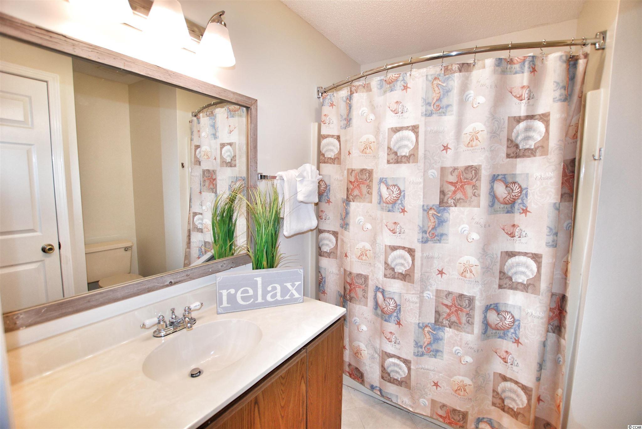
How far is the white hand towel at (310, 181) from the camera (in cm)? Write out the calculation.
Edges: (310, 164), (304, 203)
True size ≈ 24.3 cm
Size in pixels = √((310 - 304)² + (203 - 164)²) = 39 px
Focal length ≈ 270 px
Distance = focal length · true size / size in pixels = 270 · 24.3 / 39 = 168.2 cm
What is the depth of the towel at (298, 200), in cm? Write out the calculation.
Edges: (298, 167), (307, 231)
True size ≈ 40.1 cm
Size in pixels = √((307 - 298)² + (231 - 167)²) = 65 px
Distance = focal length · true size / size in pixels = 270 · 40.1 / 65 = 166.6 cm
